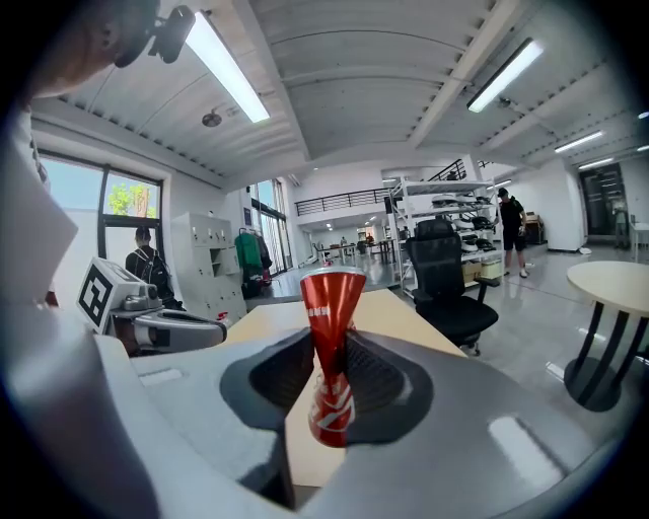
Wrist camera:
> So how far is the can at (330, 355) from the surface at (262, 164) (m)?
3.037 metres
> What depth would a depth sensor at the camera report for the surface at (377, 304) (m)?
0.854 metres
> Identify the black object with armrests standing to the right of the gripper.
It is an office chair.
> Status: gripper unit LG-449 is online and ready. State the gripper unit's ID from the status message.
LG-449
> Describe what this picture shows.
A gripper holds a crushed red can above a light-coloured table in a large white workspace with shelves, an office chair, a round table and a few people.
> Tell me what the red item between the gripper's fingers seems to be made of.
Thin metal, likely aluminum.
